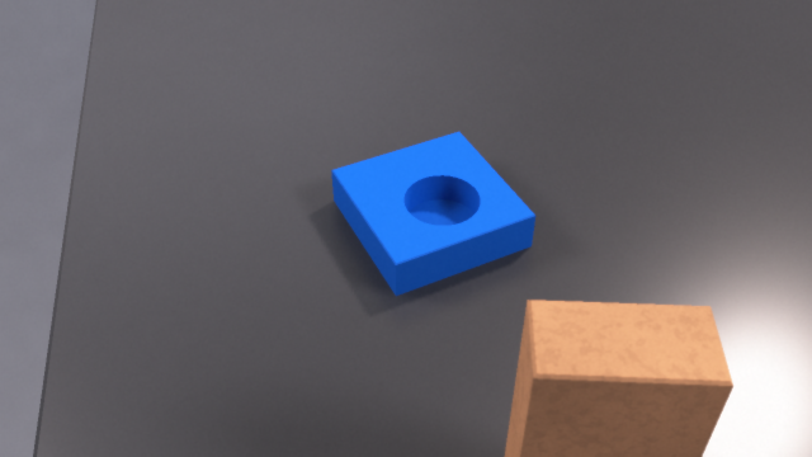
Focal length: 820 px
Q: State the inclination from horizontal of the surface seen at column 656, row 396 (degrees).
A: 90 degrees
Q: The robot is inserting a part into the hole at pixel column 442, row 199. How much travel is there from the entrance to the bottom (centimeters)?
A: 1.3 centimeters
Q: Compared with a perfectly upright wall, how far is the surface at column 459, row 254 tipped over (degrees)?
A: 0 degrees
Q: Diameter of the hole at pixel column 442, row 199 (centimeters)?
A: 3.1 centimeters
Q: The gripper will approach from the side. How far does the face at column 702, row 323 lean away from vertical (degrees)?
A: 90 degrees
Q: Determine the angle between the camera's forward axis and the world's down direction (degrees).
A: 47 degrees
